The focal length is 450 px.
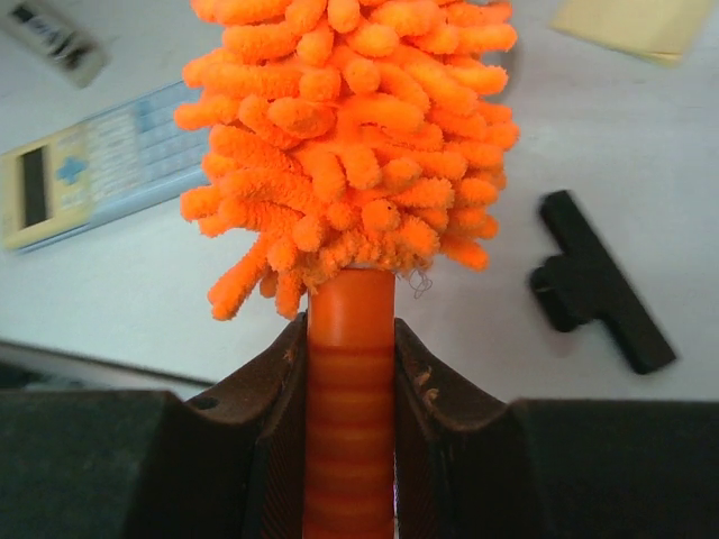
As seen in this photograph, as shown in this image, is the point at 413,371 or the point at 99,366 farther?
the point at 99,366

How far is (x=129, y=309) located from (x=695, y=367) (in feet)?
1.029

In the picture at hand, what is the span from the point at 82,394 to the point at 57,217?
0.314 m

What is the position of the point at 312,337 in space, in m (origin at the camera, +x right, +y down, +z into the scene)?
(-0.012, 0.017, 0.119)

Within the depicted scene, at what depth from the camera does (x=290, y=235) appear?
11.0 centimetres

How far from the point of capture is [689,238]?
225 millimetres

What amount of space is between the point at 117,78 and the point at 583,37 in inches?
12.80

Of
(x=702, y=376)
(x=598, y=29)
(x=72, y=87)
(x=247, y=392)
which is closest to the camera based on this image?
(x=247, y=392)

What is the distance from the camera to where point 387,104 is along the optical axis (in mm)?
106

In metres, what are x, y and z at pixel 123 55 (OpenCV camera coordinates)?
(-0.181, -0.168, 0.339)

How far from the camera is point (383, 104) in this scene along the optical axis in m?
0.106

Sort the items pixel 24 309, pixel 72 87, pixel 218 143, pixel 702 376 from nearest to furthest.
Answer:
pixel 218 143 < pixel 702 376 < pixel 24 309 < pixel 72 87

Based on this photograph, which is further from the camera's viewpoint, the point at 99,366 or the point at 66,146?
the point at 66,146

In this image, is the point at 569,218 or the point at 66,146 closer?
the point at 569,218

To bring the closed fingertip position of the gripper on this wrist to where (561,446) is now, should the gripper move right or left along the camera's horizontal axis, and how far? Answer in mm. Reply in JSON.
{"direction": "right", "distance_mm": 16}

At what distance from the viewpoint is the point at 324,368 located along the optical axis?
0.376ft

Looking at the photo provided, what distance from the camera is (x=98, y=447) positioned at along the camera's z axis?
32 mm

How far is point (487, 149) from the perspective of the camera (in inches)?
4.67

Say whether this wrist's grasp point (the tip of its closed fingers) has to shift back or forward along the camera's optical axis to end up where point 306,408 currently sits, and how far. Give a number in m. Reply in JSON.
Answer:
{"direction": "back", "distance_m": 0.040}

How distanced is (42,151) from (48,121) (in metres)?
0.043

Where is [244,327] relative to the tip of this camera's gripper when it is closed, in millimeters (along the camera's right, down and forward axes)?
(-65, 14, 111)

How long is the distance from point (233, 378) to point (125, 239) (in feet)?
0.799

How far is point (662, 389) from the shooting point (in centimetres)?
21.1

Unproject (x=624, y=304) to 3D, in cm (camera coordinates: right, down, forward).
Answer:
(12.9, 1.5, 21.5)

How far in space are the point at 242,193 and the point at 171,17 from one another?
32.0 cm

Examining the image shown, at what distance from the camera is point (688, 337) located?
0.214m

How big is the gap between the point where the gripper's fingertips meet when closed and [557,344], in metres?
0.129
